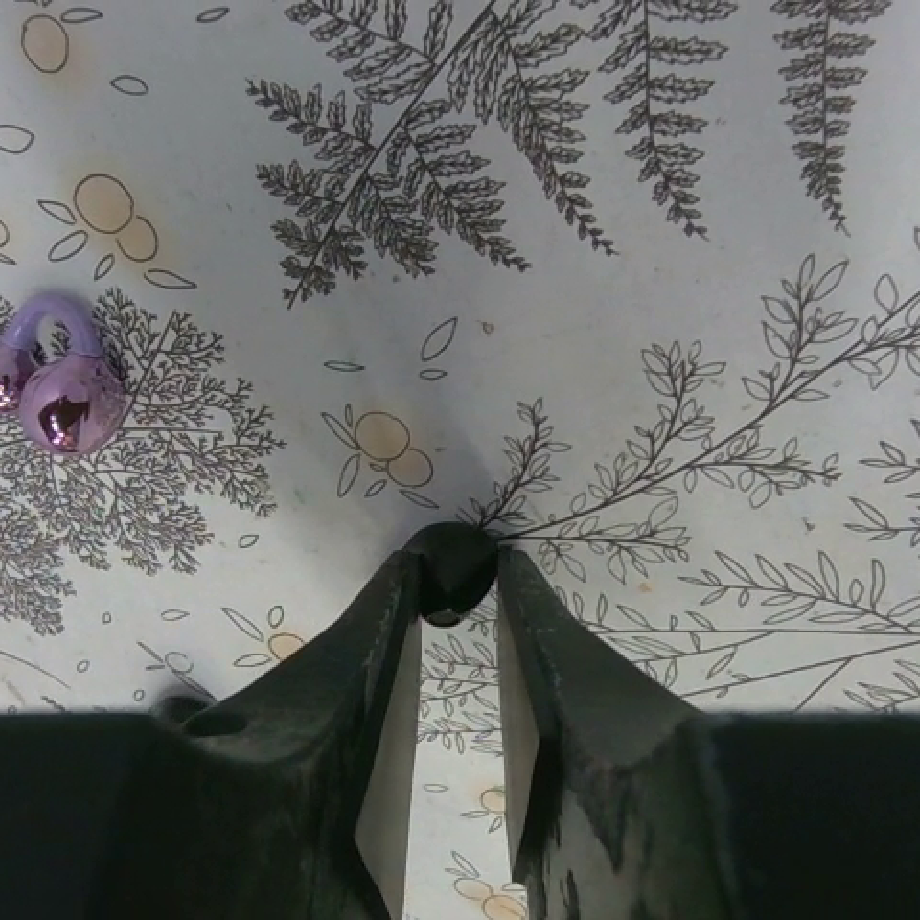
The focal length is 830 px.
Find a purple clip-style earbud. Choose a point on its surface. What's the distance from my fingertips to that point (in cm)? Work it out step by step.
Where the fingertips would meet: at (459, 571), depth ~ 14.9 cm
Purple clip-style earbud: at (64, 397), depth ~ 14.2 cm
Forward = object depth - fingertip depth = 14.2 - 14.9 = -0.7 cm
Right of the fingertips ~ -6.8 cm
Down from the fingertips ~ -3.1 cm
Straight-line distance = sqrt(forward**2 + right**2 + down**2) = sqrt((-0.7)**2 + (-6.8)**2 + (-3.1)**2) = 7.5 cm
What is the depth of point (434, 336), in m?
0.133
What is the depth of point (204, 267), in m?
0.138
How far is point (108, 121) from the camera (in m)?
0.129
